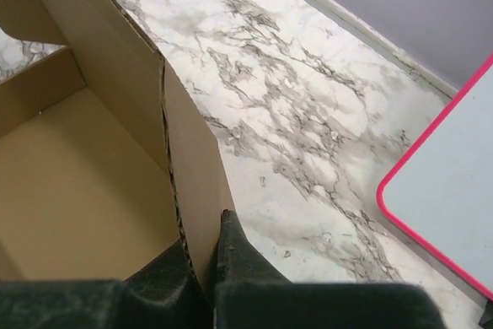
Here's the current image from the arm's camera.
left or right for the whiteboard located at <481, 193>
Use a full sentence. To line up with the whiteboard located at <481, 193>, the gripper must shift right.
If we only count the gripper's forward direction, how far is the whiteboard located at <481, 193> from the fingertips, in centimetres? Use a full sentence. For the fingertips to be even with the whiteboard located at <481, 193>, the arm must advance 10.4 centimetres.
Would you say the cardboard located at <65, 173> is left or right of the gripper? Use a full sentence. Horizontally, the cardboard located at <65, 173> is offset from the gripper to the left.
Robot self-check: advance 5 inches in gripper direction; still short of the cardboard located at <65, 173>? Yes.
